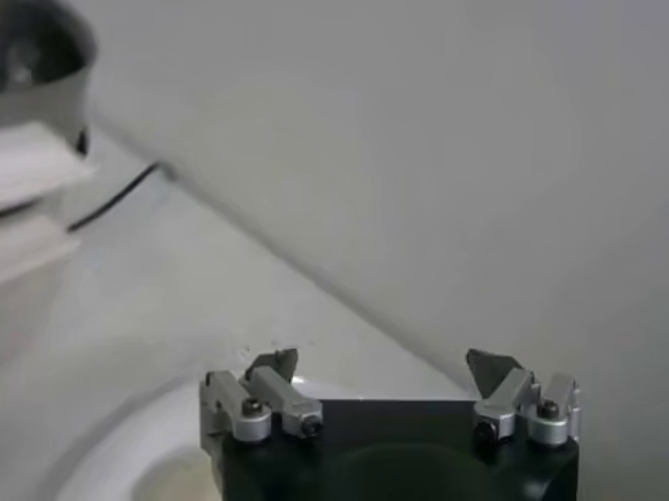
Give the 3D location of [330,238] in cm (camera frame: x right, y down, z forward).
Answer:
(-0.4, -1.4, 56.0)

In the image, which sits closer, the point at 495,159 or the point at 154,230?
the point at 495,159

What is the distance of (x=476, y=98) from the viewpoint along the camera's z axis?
421 millimetres

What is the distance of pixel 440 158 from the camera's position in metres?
0.456

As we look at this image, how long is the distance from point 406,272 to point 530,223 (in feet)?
0.496

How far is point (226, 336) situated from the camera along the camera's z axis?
0.429 m

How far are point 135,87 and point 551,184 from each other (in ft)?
1.892

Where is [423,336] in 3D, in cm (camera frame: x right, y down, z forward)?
(10.8, 10.5, 54.0)

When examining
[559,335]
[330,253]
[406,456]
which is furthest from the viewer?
[330,253]

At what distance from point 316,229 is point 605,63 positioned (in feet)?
1.134

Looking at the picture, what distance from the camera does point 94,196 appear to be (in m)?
0.496

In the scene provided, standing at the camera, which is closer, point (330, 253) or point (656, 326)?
point (656, 326)

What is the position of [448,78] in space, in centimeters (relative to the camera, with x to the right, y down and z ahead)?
(11.0, -16.6, 42.9)

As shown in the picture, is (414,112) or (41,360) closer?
(41,360)

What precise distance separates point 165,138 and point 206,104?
93mm

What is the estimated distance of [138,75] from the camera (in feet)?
2.154

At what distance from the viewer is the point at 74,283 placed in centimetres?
40.2

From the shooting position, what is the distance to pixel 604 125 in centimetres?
36.9

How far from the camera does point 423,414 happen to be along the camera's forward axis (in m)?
0.156

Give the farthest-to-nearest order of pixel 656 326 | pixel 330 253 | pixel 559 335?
pixel 330 253, pixel 559 335, pixel 656 326

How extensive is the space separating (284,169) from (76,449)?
0.364 metres

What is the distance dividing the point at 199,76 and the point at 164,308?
330 mm

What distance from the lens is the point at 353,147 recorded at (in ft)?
1.659
